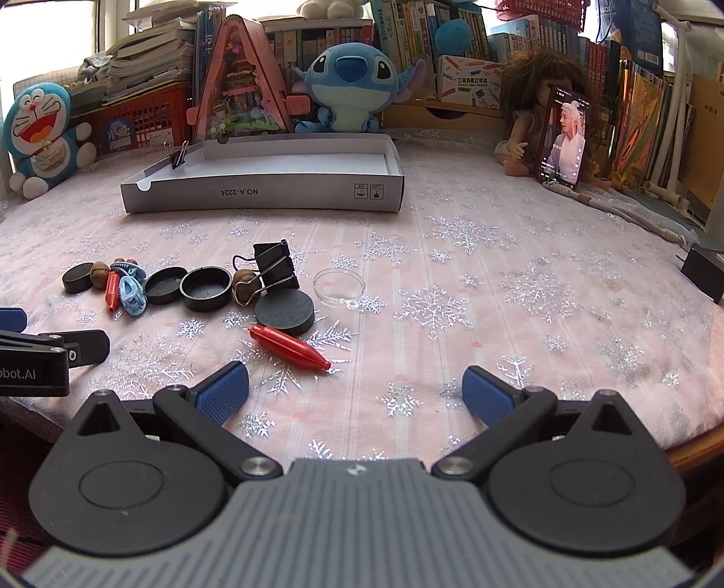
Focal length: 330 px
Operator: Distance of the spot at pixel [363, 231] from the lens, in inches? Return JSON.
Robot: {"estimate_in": 11}
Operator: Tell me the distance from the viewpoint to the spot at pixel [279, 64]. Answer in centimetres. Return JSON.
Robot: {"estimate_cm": 53}
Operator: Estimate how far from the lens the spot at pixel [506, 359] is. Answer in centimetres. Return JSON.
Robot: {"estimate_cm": 16}
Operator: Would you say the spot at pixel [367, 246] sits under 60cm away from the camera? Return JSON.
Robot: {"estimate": true}
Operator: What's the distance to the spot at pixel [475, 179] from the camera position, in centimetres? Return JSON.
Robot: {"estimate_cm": 41}
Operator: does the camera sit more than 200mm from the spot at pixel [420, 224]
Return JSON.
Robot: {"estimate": true}
